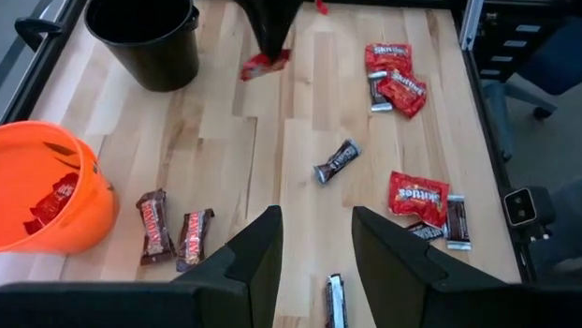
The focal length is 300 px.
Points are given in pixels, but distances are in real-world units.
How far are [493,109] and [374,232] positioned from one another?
65.60 inches

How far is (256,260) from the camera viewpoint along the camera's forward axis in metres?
0.066

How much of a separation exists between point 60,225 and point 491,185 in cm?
54.6

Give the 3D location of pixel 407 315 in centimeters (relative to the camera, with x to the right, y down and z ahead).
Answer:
(2.6, 3.3, 6.6)

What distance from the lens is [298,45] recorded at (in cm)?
55.6

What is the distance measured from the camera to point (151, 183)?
43.2 cm

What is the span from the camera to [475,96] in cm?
51.7

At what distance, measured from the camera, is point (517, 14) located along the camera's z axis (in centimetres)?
60.4

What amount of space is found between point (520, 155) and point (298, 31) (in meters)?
1.389

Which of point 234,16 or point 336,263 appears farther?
point 234,16

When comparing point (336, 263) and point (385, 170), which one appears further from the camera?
point (385, 170)

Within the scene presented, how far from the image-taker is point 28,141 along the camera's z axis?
0.355 metres

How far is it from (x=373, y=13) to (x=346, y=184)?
372mm

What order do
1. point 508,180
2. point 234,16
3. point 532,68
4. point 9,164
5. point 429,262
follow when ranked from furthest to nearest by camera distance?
point 532,68 → point 234,16 → point 508,180 → point 9,164 → point 429,262

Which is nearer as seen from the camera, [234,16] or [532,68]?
[234,16]

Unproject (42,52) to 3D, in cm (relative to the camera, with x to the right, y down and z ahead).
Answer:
(-42.4, -19.1, 51.2)

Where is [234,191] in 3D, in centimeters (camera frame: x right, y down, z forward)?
(-8.0, 3.9, 43.0)

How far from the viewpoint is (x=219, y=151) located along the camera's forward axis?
45.7cm

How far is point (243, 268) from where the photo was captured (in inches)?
2.47

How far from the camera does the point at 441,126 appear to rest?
1.597 feet

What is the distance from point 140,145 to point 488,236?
0.517 metres

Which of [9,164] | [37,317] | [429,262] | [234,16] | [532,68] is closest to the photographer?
[37,317]

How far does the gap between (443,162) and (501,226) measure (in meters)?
0.116
